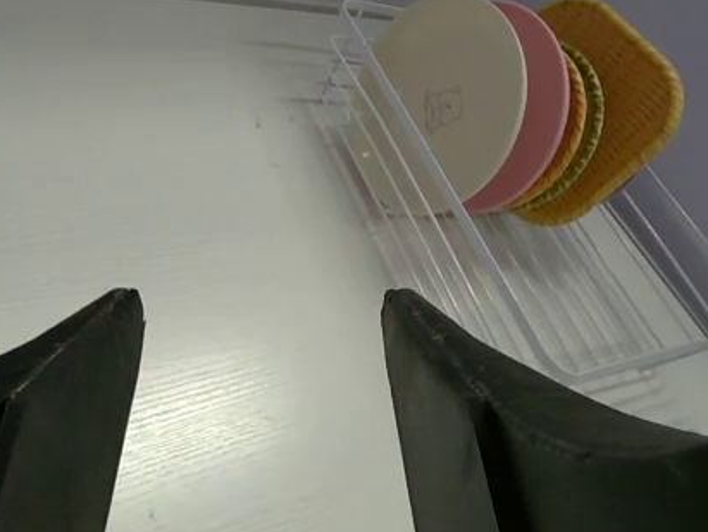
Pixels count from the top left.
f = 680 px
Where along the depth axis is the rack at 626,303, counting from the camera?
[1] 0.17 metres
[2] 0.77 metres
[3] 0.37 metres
[2] 0.77 metres
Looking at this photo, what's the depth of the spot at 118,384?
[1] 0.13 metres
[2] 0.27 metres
[1] 0.13 metres
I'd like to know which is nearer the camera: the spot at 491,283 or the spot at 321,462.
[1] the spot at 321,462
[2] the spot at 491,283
[1] the spot at 321,462
